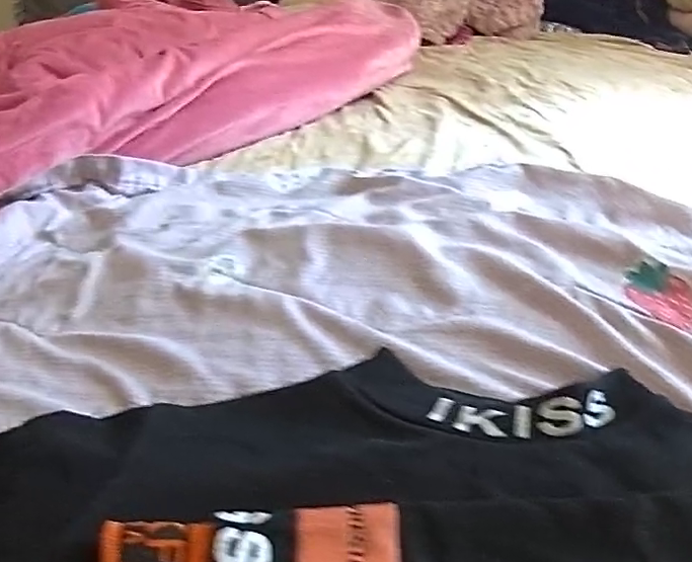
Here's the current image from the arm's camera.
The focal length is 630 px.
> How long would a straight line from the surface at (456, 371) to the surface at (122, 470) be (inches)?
7 in
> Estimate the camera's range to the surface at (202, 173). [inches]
28 in
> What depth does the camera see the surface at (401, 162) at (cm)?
68 cm
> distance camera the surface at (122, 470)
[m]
0.27 m
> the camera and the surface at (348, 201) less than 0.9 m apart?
yes
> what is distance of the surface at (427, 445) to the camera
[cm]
28 cm
